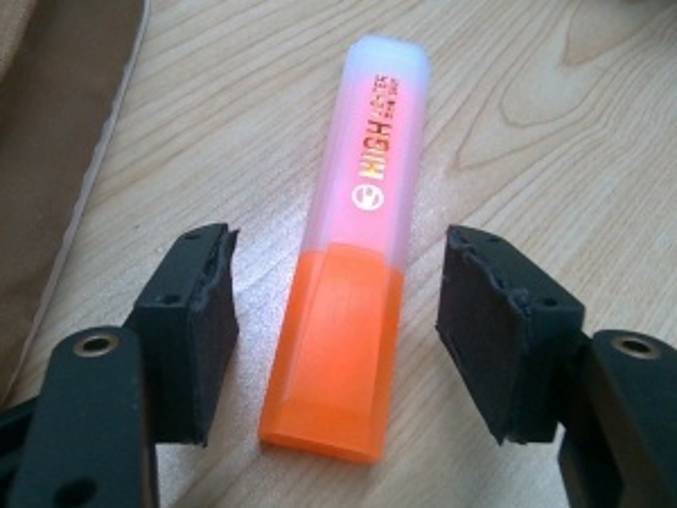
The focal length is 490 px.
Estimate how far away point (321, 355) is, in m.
0.096
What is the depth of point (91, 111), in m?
0.125
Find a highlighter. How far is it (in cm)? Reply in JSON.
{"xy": [326, 414], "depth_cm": 9.1}
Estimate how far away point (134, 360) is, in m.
0.068
